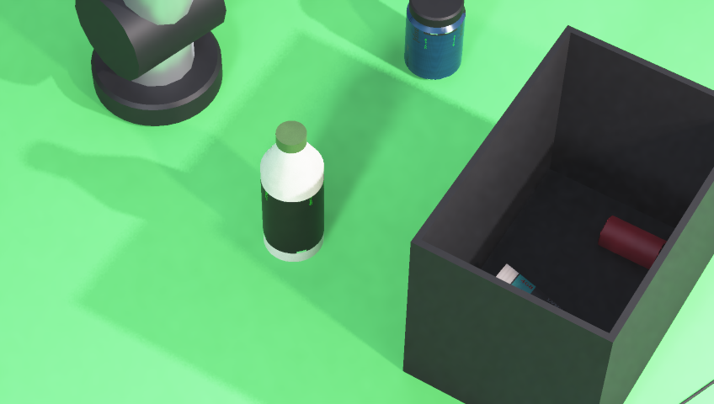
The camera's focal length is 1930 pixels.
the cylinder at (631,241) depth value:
6.4 feet.
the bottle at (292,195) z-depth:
6.1 feet.
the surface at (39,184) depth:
6.6 feet.
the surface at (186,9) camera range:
6.4 feet.
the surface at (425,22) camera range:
6.7 feet.
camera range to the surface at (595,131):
6.4 feet.
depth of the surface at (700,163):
6.2 feet.
